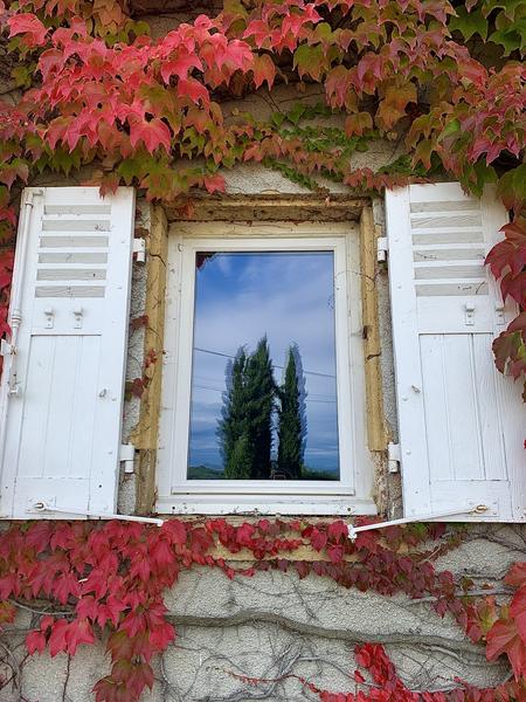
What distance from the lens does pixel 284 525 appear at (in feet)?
6.93

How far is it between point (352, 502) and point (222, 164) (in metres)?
1.61

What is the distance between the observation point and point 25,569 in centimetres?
204

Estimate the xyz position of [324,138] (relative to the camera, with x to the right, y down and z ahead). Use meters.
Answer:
(0.28, -0.97, 2.46)

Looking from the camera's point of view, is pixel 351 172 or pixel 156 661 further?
pixel 351 172

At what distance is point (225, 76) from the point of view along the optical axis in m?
2.24

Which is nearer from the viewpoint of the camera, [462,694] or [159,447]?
[462,694]

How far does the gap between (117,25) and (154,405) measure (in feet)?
5.69

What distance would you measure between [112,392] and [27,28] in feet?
5.13

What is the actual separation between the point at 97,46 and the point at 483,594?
8.55 ft

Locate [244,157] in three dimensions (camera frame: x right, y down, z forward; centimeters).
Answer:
(-8, -87, 239)

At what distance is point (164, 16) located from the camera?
2.63m

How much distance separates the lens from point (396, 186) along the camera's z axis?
2.31m

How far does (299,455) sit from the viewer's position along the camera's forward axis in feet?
8.04

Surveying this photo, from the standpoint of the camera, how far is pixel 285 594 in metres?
2.06

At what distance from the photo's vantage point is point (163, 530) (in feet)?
6.74

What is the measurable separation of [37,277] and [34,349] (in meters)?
0.31

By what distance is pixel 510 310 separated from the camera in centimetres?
214

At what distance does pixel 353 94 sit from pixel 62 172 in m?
1.36

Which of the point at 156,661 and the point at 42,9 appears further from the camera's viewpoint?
the point at 42,9

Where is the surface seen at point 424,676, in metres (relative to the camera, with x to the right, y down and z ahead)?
(0.60, 1.20, 1.97)
